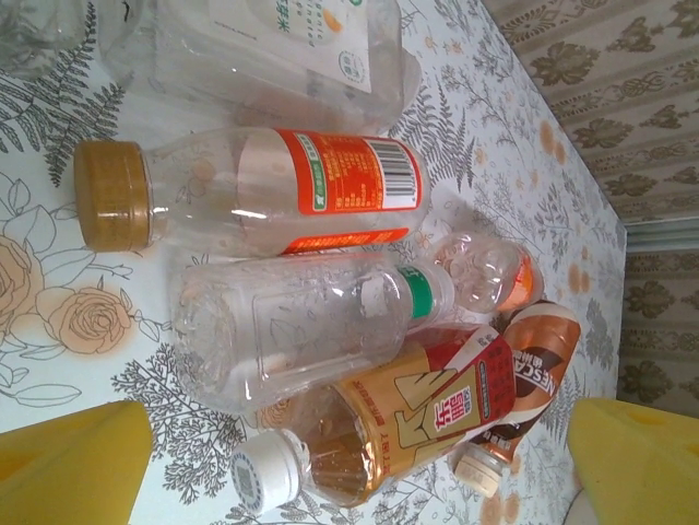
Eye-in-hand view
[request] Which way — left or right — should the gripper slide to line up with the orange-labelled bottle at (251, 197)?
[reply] left
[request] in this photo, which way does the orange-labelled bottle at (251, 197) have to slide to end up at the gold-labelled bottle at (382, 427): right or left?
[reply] right
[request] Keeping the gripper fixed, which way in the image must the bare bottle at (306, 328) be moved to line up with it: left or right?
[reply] right
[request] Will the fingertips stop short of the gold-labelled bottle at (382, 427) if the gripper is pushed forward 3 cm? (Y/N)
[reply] Y
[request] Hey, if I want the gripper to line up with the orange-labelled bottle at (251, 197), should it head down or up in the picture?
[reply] up
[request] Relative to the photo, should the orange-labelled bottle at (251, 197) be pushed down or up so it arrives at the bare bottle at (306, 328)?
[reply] down
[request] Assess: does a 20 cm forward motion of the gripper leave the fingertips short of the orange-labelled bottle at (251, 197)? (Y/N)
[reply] N
